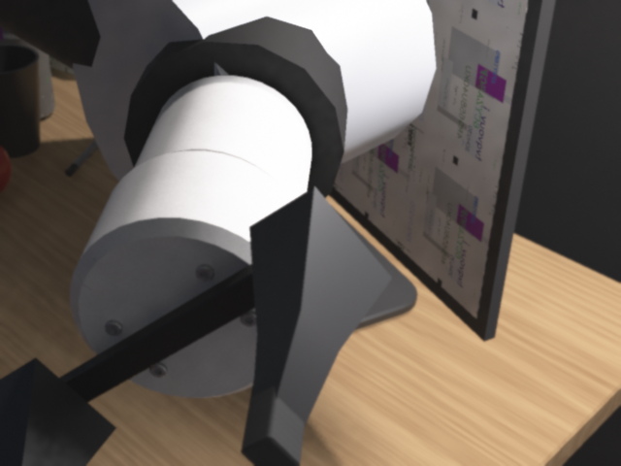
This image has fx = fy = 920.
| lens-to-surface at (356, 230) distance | 82.8 centimeters |
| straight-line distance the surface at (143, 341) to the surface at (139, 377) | 2.0 centimeters |
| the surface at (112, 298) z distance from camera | 25.2 centimeters |
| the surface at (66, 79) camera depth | 110.4 centimeters |
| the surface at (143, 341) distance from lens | 25.2 centimeters |
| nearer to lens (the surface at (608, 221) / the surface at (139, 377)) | the surface at (139, 377) |
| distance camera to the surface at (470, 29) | 47.2 centimeters |
